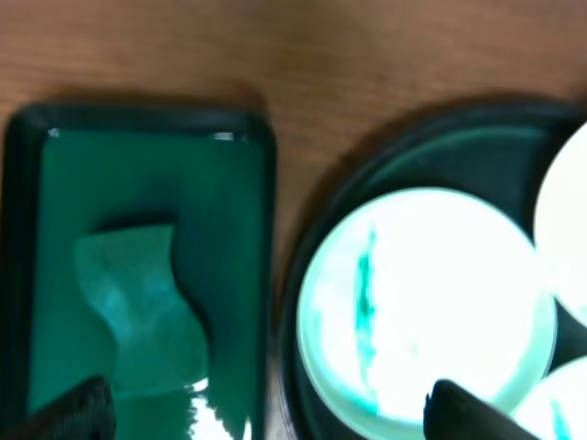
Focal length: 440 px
Would a move to the left bring the gripper in line with the green sponge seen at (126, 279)? Yes
Would the hand remain short of the green sponge following a 470 mm forward move along its axis? No
